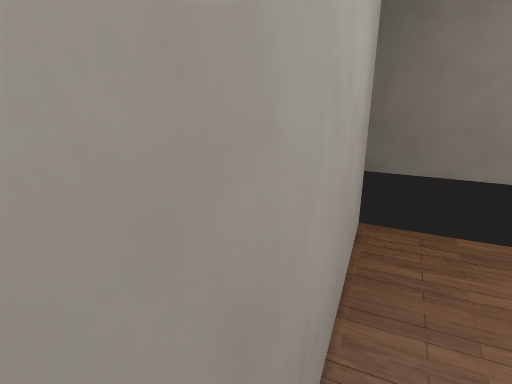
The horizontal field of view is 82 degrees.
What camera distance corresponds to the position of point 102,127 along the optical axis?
0.192m

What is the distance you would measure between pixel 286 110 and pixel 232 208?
0.229 metres

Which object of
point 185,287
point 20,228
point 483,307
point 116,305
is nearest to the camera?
point 20,228

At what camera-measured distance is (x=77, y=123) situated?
0.176 meters

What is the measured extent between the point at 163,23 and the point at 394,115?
139.30 inches

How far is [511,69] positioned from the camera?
2.729 meters

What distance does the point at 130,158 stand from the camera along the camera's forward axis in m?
0.216

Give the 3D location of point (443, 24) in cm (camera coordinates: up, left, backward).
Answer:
(156.9, -175.7, -278.0)

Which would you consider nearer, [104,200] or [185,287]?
[104,200]

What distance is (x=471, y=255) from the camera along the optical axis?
224.2cm

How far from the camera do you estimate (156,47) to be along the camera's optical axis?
0.225m

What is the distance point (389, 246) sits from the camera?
94.62 inches

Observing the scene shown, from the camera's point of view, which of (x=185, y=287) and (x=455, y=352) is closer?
(x=185, y=287)

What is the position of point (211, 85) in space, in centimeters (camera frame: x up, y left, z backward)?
(10.7, 4.5, -29.8)

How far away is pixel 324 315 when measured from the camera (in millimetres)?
1341

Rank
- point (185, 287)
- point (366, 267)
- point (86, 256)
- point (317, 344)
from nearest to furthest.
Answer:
1. point (86, 256)
2. point (185, 287)
3. point (317, 344)
4. point (366, 267)

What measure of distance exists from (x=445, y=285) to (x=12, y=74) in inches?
95.60

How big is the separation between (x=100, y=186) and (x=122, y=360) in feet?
0.466

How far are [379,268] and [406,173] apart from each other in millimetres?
1776

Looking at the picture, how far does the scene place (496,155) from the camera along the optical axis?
10.093 ft

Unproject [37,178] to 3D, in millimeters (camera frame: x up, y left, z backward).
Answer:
(7, 118, -160)

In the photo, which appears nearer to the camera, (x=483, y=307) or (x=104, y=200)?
(x=104, y=200)

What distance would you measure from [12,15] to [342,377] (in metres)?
1.816
